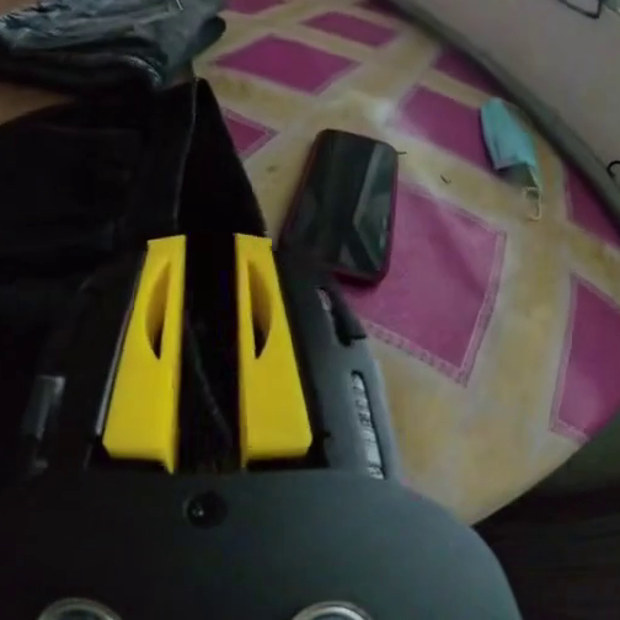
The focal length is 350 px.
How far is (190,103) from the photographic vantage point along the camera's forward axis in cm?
32.4

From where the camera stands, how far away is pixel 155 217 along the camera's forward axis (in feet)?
0.891

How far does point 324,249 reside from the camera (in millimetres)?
319

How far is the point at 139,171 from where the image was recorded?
0.293 m

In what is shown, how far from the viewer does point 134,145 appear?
307mm
